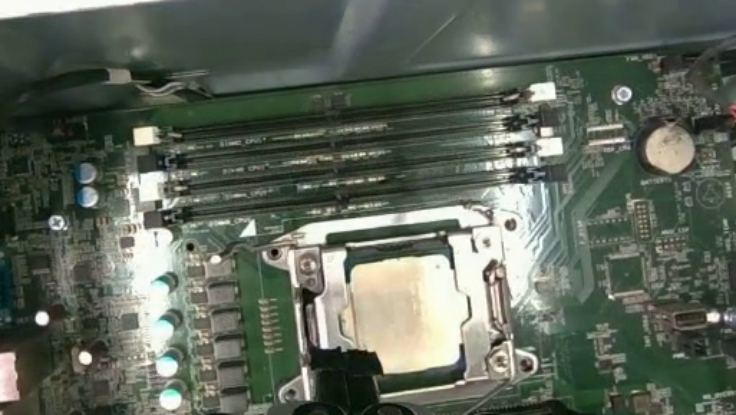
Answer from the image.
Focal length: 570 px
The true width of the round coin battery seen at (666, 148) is 2 centimeters.
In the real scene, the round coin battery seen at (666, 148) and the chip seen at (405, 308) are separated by 12 centimeters, point to point.
